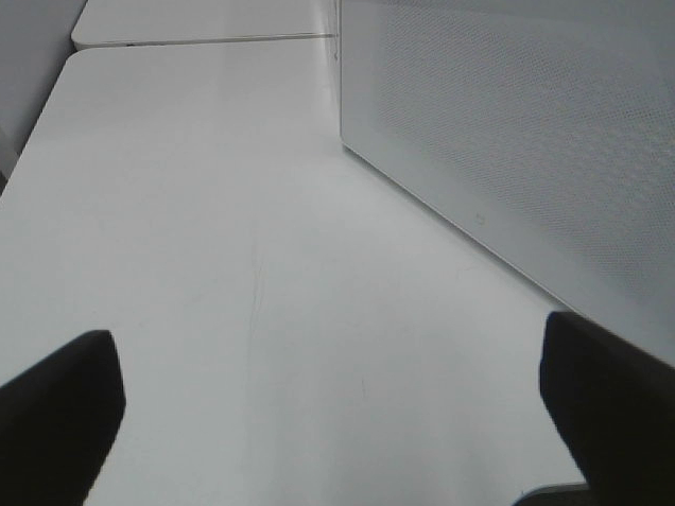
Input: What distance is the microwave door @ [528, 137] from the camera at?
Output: approx. 355 mm
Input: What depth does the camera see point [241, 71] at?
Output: approx. 644 mm
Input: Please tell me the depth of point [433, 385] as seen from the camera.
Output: approx. 390 mm
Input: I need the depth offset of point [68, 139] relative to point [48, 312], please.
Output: approx. 136 mm
